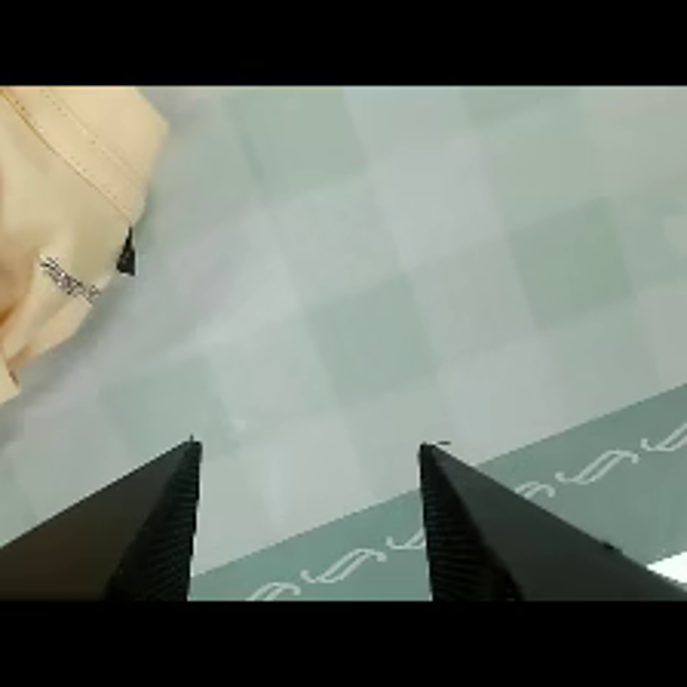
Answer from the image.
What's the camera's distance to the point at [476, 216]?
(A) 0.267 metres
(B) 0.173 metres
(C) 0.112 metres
A
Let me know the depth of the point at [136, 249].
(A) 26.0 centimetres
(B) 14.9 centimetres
A
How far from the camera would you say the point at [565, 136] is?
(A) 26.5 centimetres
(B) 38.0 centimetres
A
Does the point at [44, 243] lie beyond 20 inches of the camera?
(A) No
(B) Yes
A
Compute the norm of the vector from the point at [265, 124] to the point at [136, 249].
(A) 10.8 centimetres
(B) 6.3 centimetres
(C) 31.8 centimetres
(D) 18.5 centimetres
B
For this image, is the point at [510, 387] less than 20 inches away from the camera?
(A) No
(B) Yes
B
